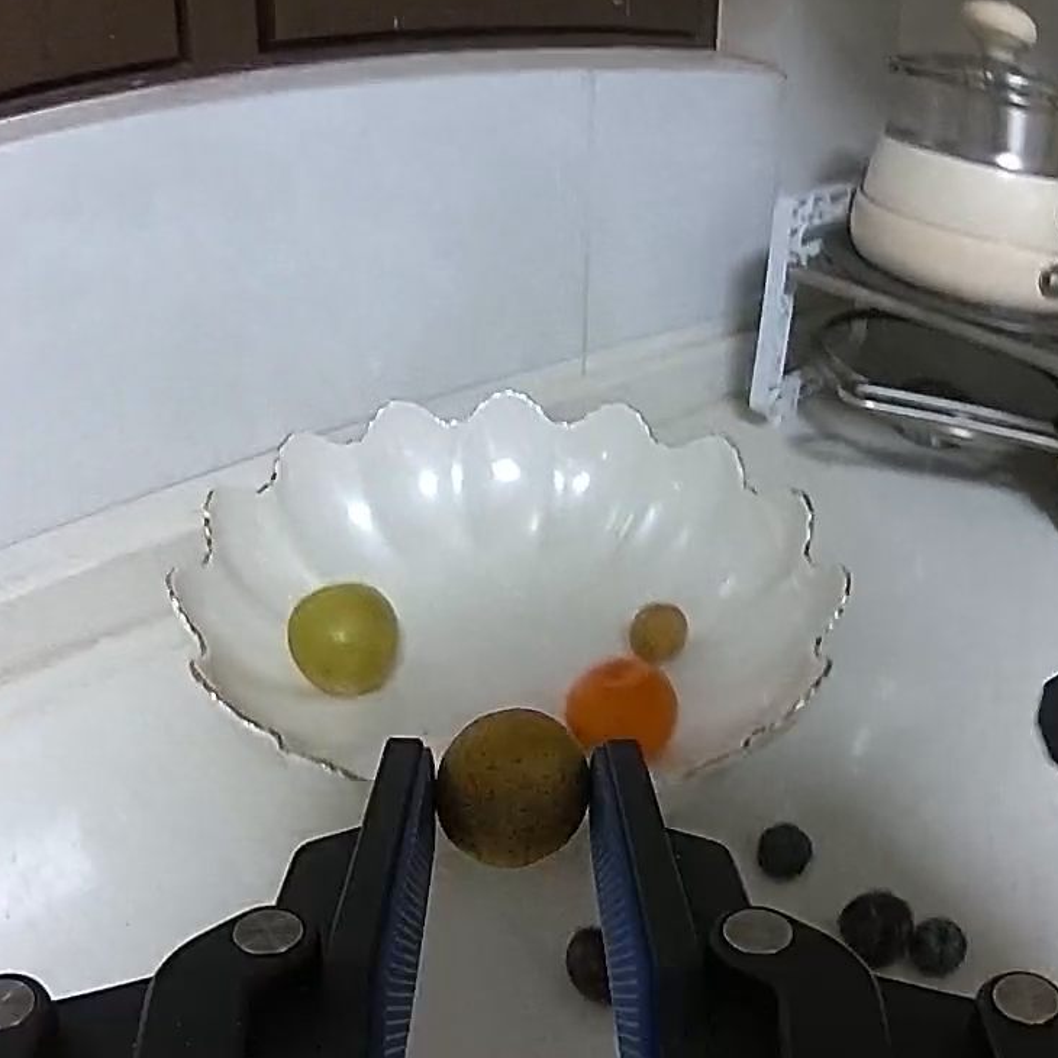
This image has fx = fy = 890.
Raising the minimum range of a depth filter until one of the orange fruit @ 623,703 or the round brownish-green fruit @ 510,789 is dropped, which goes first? The round brownish-green fruit
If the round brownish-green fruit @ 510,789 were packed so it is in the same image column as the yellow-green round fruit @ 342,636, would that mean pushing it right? No
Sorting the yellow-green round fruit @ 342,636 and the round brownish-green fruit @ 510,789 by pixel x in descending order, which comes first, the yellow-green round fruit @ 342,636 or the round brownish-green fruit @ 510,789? The round brownish-green fruit
